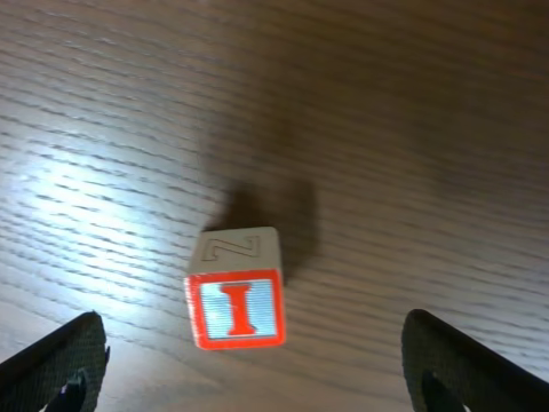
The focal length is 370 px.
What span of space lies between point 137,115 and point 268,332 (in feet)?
0.281

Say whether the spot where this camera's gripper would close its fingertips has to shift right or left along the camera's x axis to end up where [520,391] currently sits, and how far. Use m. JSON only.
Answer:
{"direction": "right", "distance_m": 0.045}

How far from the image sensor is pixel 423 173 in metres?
0.137

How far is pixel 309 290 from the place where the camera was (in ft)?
0.502

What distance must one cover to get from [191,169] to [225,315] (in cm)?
5.2

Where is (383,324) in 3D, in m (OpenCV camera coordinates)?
(0.046, 0.050, 0.160)

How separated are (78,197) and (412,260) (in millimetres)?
131

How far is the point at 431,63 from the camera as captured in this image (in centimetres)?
12.4

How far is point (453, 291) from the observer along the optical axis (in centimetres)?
15.6

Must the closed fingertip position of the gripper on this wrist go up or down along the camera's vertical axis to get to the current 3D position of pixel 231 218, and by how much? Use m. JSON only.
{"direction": "up", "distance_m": 0.030}

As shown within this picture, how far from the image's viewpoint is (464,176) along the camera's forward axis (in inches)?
5.45

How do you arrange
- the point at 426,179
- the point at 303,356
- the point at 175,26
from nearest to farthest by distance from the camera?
the point at 175,26, the point at 426,179, the point at 303,356

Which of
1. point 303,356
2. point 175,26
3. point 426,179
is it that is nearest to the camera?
point 175,26

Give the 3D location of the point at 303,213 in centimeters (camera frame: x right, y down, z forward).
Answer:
(1.1, 0.3, 14.1)

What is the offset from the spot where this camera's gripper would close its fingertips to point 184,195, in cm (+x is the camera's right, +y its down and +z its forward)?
(-2.6, -3.8, 4.1)

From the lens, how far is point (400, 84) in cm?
12.6

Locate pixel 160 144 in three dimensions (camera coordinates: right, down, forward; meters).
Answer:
(-0.040, -0.022, 0.129)

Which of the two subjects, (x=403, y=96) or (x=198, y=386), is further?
(x=198, y=386)

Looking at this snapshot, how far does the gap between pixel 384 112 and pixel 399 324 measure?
89mm

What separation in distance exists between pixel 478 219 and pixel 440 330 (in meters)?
0.078

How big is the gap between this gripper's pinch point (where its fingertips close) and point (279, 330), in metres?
0.030

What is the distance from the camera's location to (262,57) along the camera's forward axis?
0.120m

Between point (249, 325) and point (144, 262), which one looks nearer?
point (249, 325)

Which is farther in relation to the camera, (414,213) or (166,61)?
(414,213)

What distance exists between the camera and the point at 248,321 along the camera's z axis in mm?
121

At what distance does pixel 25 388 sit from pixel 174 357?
109 millimetres

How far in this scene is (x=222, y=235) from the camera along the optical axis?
136mm
